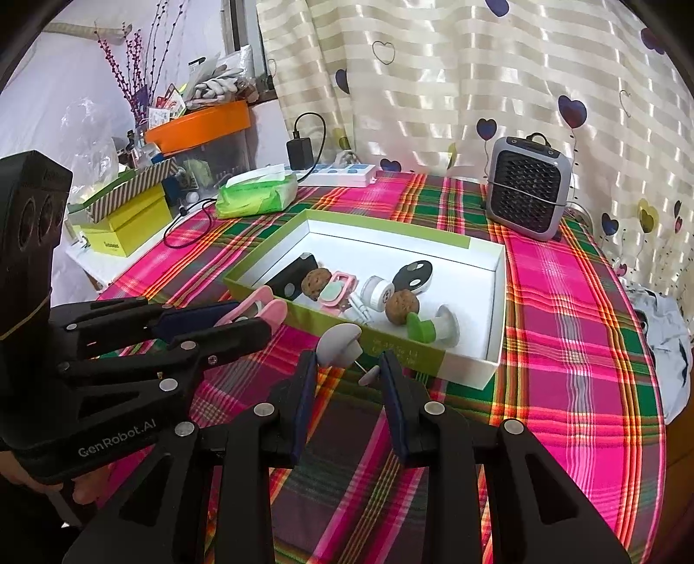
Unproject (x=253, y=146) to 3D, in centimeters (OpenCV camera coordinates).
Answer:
(-25.2, -39.3, 62.0)

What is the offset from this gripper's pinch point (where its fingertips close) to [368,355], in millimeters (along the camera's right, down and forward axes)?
(16, 13, 71)

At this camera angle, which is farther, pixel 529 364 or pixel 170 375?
pixel 529 364

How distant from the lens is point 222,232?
1.272ft

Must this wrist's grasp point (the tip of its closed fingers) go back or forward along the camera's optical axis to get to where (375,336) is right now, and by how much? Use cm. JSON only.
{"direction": "forward", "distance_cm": 5.0}

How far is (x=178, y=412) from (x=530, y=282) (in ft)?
1.036

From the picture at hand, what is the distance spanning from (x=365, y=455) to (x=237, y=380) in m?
0.114

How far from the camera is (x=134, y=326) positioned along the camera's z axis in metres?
0.112

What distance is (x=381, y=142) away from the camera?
493mm

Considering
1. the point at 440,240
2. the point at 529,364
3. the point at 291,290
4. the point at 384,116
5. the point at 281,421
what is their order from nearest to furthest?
the point at 281,421 → the point at 529,364 → the point at 291,290 → the point at 440,240 → the point at 384,116

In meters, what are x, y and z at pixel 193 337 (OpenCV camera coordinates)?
(-0.068, 0.021, 0.104)

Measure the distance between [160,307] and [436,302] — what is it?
0.715 ft

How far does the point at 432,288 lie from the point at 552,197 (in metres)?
0.218

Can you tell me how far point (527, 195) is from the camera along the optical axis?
28.0cm

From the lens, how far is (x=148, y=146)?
0.460 meters

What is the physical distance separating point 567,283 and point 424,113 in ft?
1.284

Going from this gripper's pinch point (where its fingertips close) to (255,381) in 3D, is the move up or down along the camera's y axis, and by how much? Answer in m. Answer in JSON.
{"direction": "down", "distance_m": 0.034}

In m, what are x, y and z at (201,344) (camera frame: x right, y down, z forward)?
(-0.064, 0.024, 0.104)

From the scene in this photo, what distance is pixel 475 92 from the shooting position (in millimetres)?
330

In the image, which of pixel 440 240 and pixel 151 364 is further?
pixel 440 240

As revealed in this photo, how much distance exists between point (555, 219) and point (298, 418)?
0.376 metres

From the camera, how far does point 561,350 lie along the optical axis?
17.6 cm

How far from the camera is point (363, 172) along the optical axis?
466mm

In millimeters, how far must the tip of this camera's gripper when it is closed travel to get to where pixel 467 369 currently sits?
87

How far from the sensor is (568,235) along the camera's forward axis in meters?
0.316

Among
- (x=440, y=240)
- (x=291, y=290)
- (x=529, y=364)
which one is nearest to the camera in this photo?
(x=529, y=364)

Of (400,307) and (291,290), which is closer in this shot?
(400,307)
